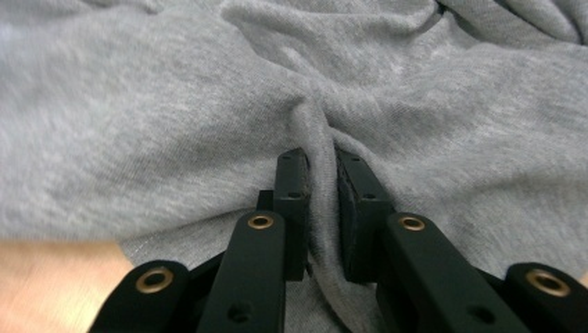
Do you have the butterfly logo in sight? no
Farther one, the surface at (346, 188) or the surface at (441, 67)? The surface at (441, 67) is the more distant one.
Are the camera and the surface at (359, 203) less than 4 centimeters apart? no
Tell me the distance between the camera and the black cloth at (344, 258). I don't see the black cloth anywhere in the frame.
